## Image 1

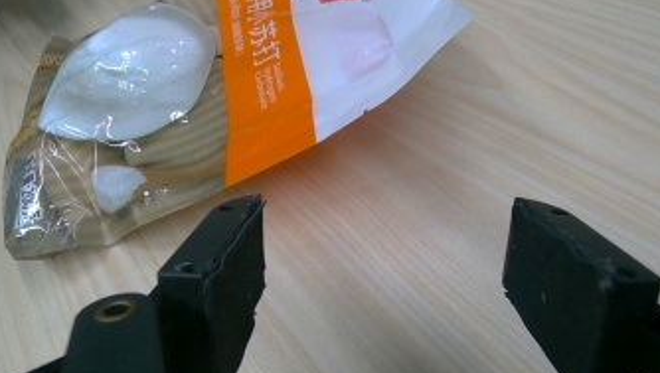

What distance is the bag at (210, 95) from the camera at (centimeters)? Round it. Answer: 18 cm.
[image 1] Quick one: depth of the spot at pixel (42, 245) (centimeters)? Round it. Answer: 17 cm.
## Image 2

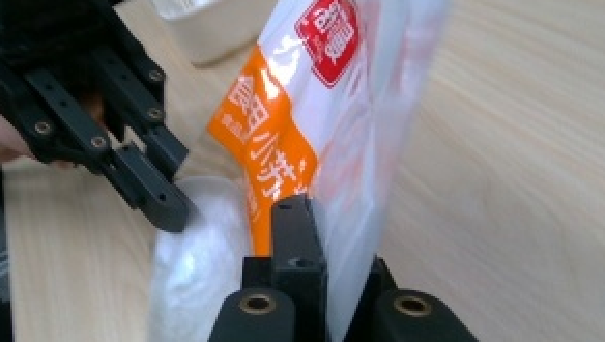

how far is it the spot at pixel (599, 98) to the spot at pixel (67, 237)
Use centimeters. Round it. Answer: 32 cm.
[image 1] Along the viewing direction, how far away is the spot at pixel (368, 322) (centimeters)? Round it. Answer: 14 cm.
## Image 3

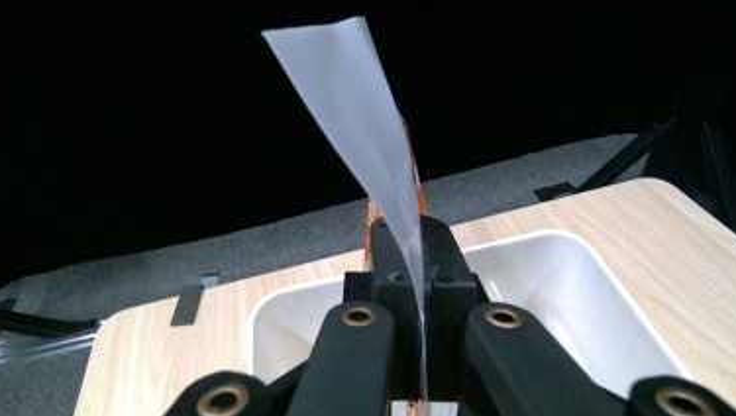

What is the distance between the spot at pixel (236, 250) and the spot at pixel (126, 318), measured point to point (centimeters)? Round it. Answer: 96 cm.
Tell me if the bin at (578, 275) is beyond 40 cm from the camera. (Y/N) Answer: N.
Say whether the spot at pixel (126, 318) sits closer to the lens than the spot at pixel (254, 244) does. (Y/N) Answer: Y.
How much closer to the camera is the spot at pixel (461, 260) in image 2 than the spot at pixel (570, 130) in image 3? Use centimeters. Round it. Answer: 95 cm.
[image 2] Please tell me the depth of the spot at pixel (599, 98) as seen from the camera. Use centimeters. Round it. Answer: 25 cm.
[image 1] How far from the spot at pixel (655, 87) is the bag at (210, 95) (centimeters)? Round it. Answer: 18 cm.
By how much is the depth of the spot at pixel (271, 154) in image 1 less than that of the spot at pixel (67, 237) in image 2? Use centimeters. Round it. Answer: 12 cm.
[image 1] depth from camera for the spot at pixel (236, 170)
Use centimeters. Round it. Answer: 15 cm.
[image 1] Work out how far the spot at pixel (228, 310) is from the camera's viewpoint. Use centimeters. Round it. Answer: 8 cm.
